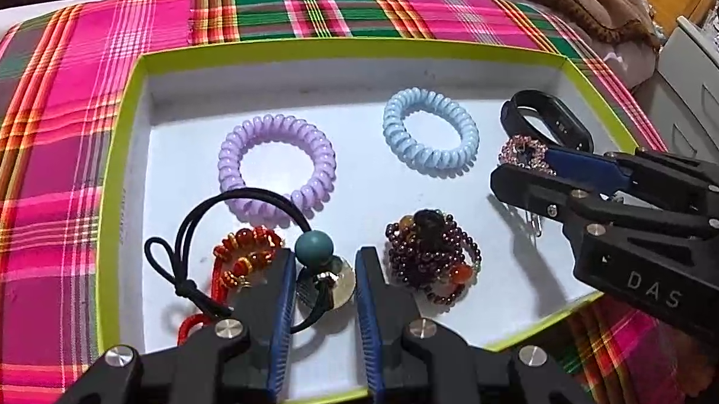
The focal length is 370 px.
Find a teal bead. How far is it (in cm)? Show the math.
Position in the image: (314, 248)
Edges: (294, 249), (333, 249)
Size in pixels = 333 - 294 = 39 px
Physical size ~ 1.3 cm
Distance from the camera = focal length * physical size / size in pixels = 370 * 1.3 / 39 = 12.3 cm
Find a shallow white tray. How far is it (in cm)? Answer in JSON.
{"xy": [179, 109], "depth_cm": 17.1}
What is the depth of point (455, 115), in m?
0.19
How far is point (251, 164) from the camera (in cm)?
15.9
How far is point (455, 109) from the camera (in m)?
0.19
